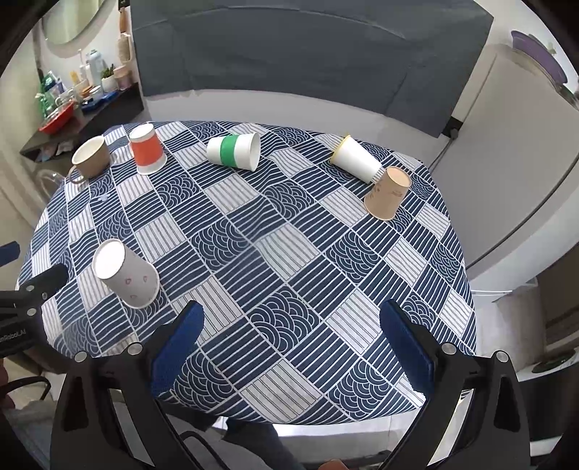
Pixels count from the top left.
camera to point (170,266) distance pls
Answer in cm.
Answer:
29.3
What is the Euclidean distance between point (235,149) and point (170,266)? Answer in cm.
Answer:
22.4
what is distance of point (363,145) to the camera
Answer in cm.
Answer:
50.8
Looking at this photo, what's the depth of point (204,287)? Answer in cm.
Answer:
28.6
Tell me: point (235,149) or point (362,407), which is nearer the camera?
Answer:
point (362,407)
Point (362,407) to point (403,189), how far? Answer in cm.
Answer:
33.9
In this picture, how far from the camera is point (403,189)? Answer in cm.
Answer:
33.0
